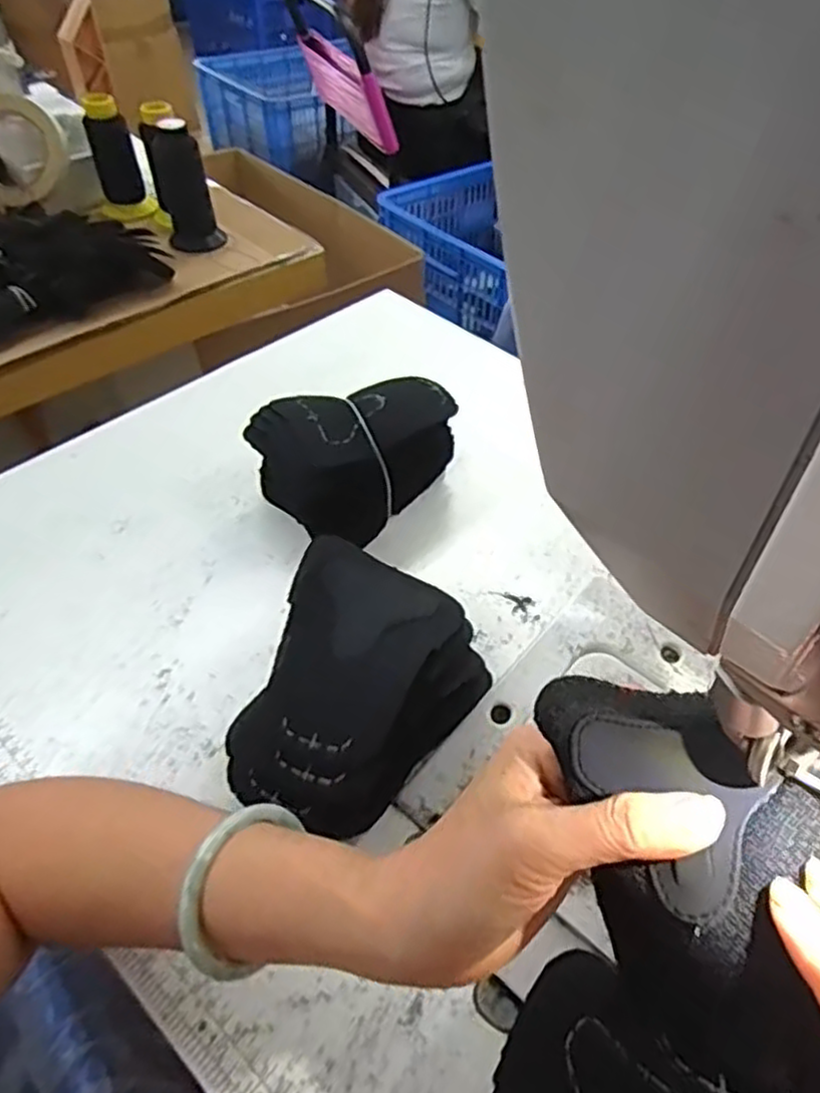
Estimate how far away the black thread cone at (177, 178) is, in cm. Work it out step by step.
Endpoints: (155, 102), (202, 253)
True size ≈ 17.4 cm
Size in pixels = √((202 - 155)² + (253 - 102)²) = 158 px
Focal length ≈ 710 px
Depth = focal length · true size / size in pixels = 710 · 17.4 / 158 = 78.2 cm
